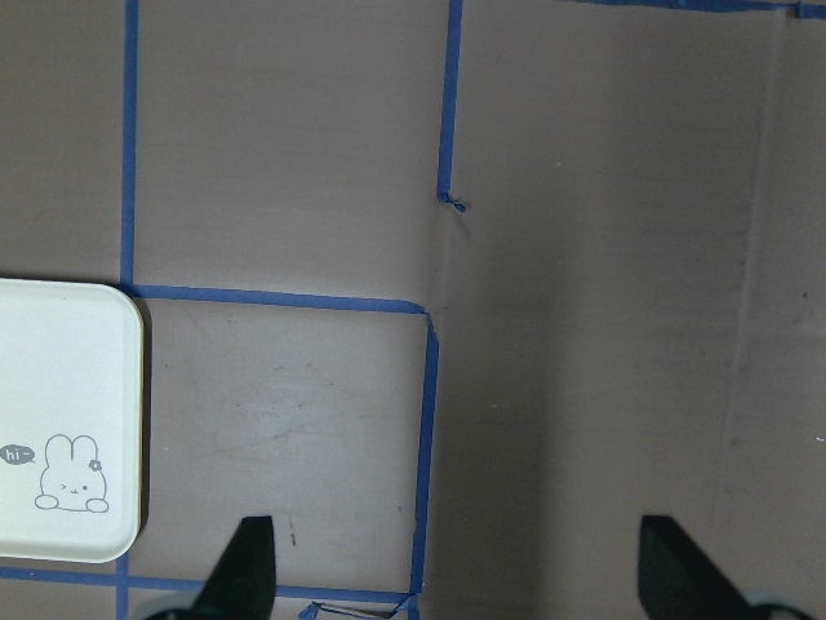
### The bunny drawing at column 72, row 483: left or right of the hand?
Left

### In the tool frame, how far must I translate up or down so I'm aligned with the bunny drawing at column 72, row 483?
Down: 116 mm

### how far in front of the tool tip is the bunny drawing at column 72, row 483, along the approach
About 308 mm

